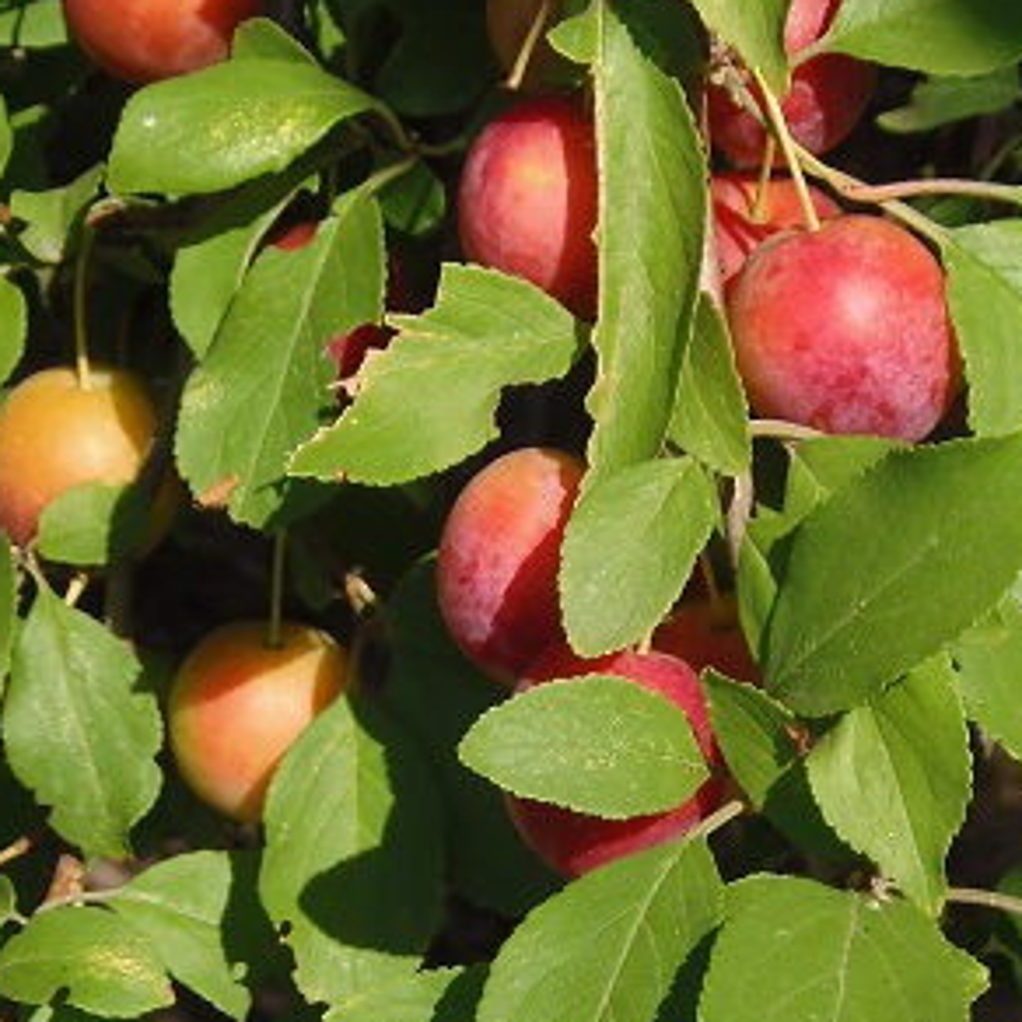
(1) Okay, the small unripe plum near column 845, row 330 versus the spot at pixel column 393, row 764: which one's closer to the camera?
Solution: The small unripe plum near column 845, row 330
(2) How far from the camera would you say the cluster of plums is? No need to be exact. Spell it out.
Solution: Forty-eight centimetres
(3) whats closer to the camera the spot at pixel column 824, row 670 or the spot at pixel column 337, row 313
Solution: The spot at pixel column 824, row 670
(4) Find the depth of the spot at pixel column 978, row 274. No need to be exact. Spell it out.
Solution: Forty-eight centimetres
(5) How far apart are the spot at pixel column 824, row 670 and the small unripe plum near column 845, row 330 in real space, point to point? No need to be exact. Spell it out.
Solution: Five centimetres
